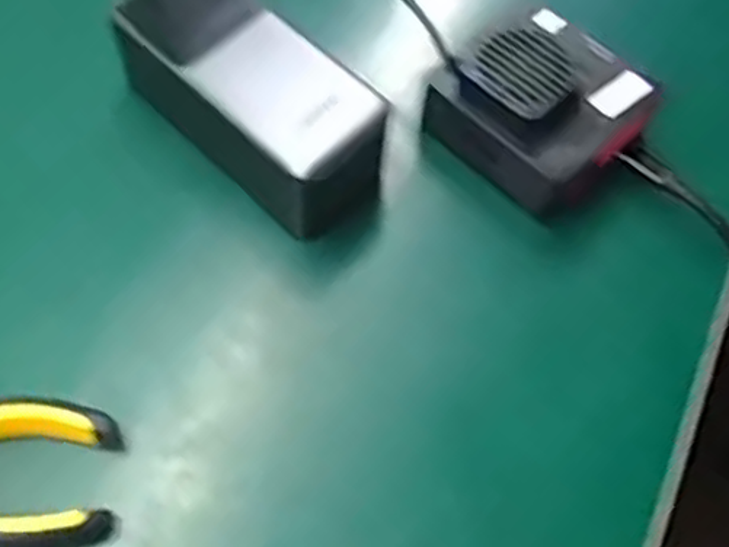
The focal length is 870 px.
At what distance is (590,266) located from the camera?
0.376m

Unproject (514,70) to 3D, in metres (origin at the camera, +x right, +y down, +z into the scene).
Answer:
(0.061, -0.084, 0.361)

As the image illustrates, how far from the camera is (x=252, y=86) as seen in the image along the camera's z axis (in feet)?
1.146

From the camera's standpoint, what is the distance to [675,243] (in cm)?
37.5

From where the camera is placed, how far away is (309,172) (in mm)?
336

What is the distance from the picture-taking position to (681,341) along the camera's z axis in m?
0.364

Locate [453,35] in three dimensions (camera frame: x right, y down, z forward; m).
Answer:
(0.047, -0.129, 0.469)

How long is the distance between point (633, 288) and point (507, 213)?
0.060 metres

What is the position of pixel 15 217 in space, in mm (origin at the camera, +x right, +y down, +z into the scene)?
(-198, -32, 473)

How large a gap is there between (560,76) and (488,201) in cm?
6.2

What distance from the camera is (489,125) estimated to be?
363 mm

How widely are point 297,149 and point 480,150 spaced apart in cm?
8.6

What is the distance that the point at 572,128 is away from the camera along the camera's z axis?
36.8 centimetres

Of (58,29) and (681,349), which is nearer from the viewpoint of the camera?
(681,349)

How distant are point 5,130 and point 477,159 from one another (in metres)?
0.265

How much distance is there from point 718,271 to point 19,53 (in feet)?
1.204

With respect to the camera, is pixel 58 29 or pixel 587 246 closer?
pixel 587 246

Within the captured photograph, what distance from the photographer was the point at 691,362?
362mm

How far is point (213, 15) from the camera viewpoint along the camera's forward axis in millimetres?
367

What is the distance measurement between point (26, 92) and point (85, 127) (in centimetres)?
3.7
